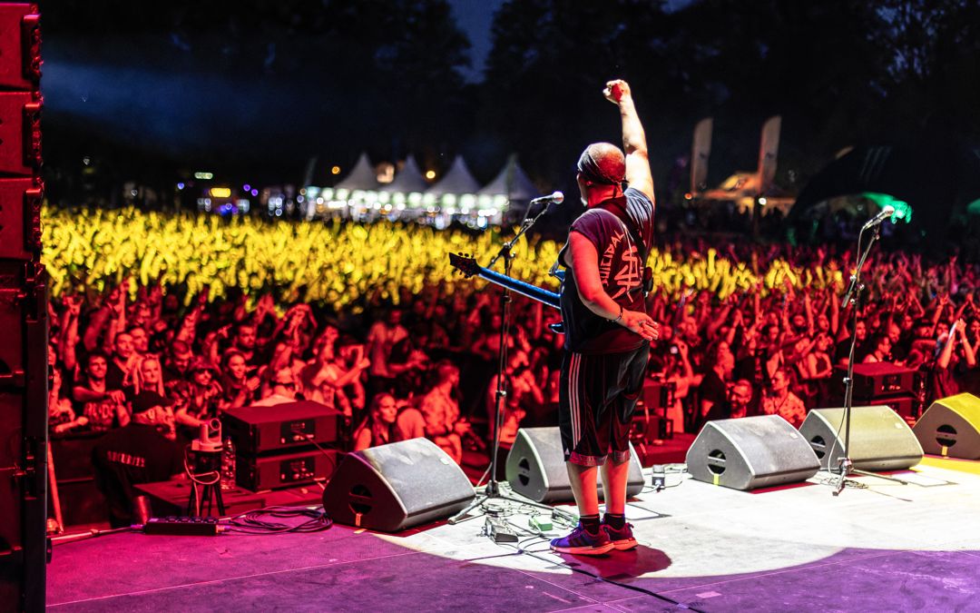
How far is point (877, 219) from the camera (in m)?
5.836
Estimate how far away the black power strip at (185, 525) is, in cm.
447.3
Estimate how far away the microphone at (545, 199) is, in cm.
482.8
